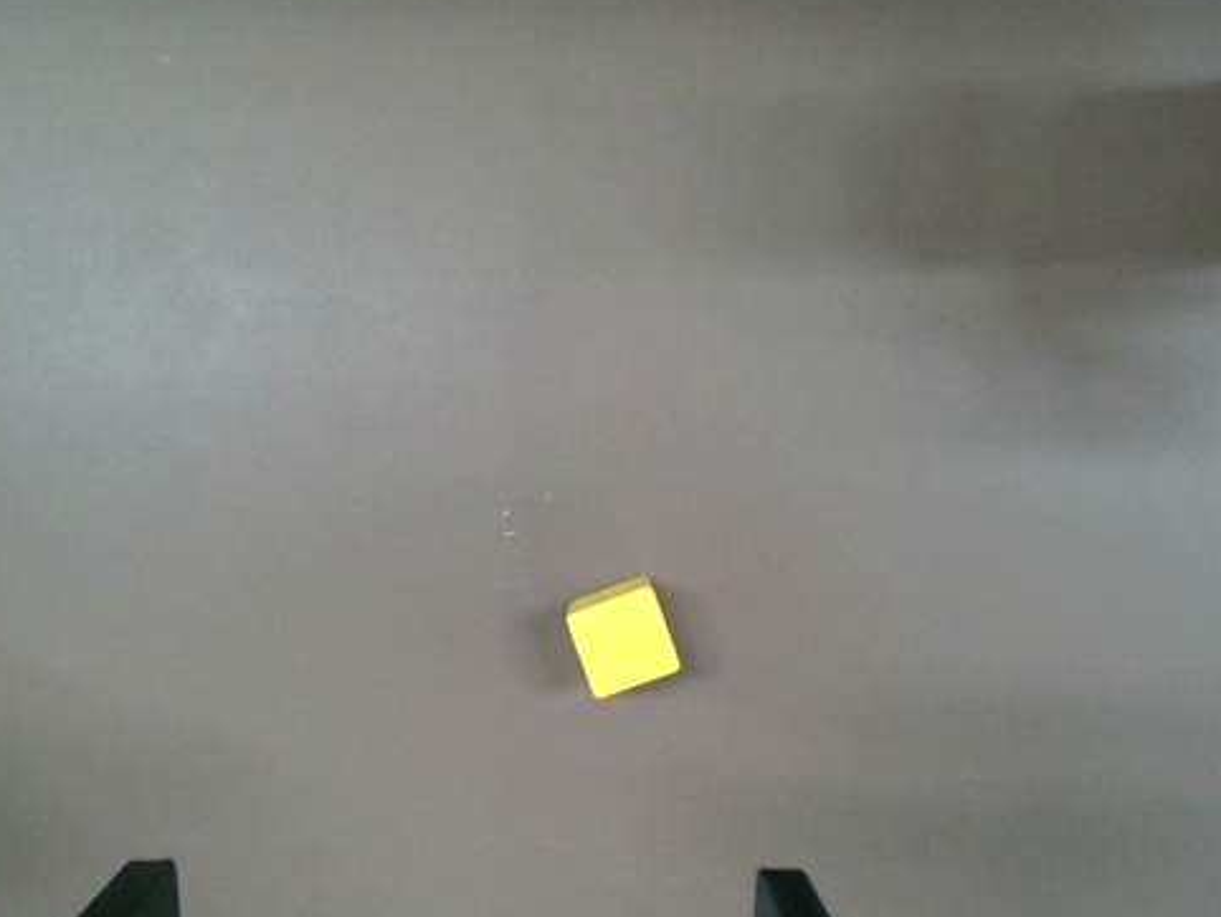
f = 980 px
width across the small bright yellow cube at x=616, y=626 (m): 0.050
camera range to the small bright yellow cube at x=616, y=626 (m): 0.534
